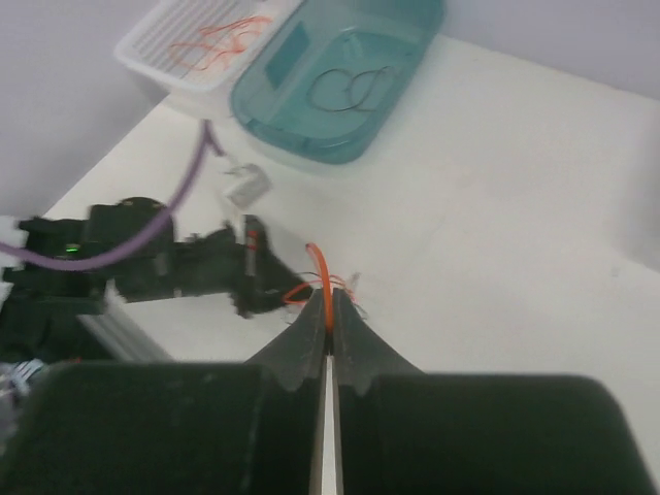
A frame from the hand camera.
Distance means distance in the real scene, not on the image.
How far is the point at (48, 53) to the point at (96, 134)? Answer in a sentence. The point at (96, 134) lies at a distance from the point at (48, 53) of about 0.159 meters.
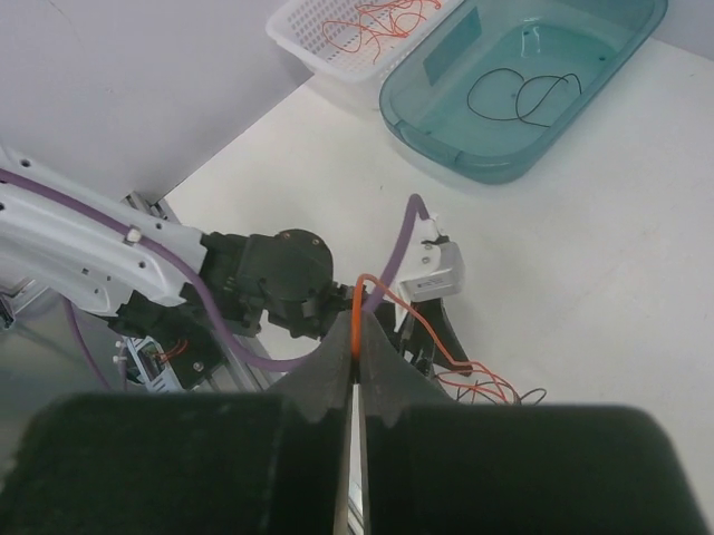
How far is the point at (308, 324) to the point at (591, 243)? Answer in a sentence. The point at (591, 243) lies at a distance from the point at (308, 324) of about 0.365 meters.
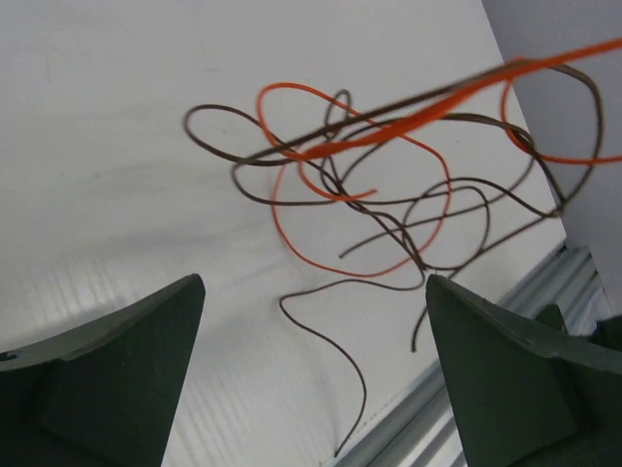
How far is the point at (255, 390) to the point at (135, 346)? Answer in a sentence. The point at (135, 346) lies at a distance from the point at (255, 390) of about 0.151 meters.
